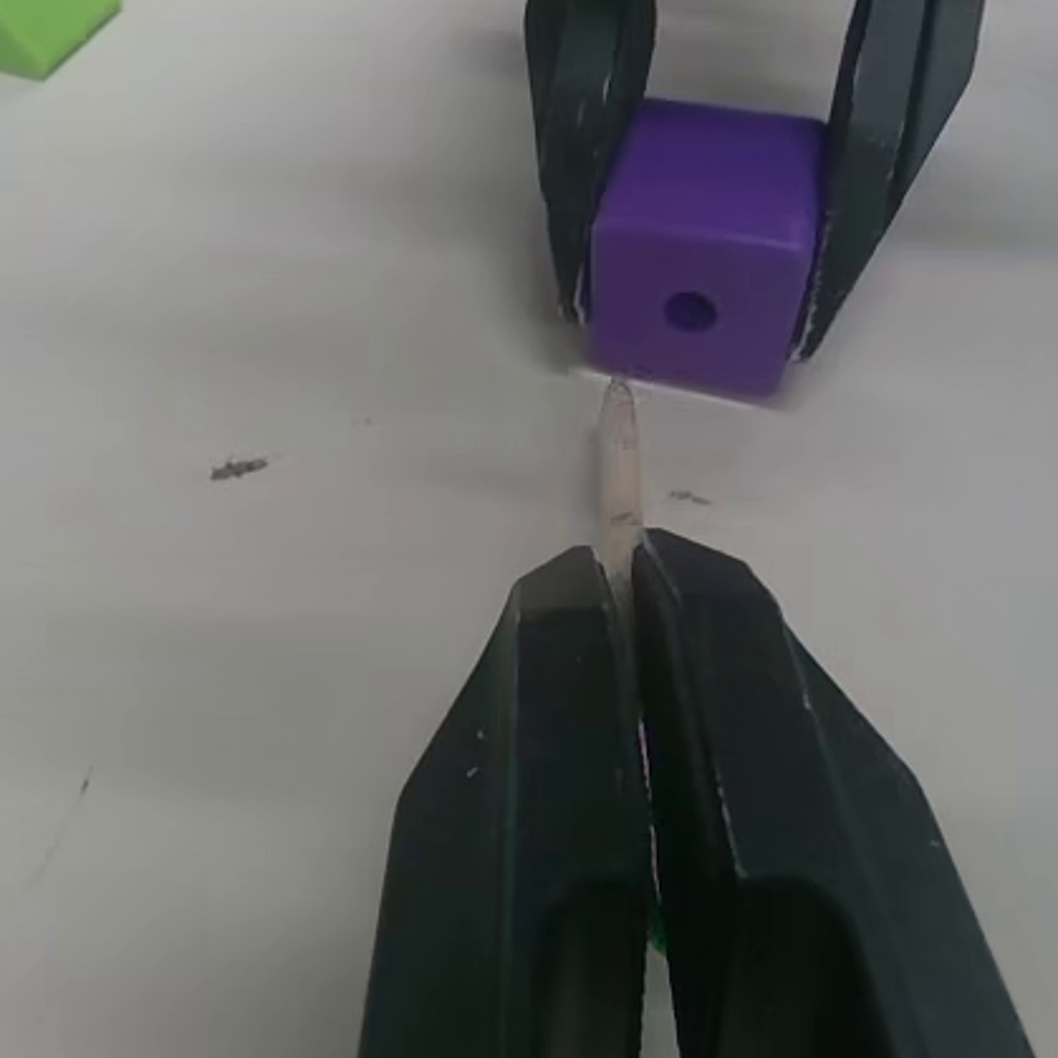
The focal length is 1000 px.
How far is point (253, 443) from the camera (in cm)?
14.4
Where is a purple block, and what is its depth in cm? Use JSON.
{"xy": [708, 225], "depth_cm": 12.6}
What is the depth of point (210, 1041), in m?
0.098
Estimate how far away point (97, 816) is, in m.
0.112
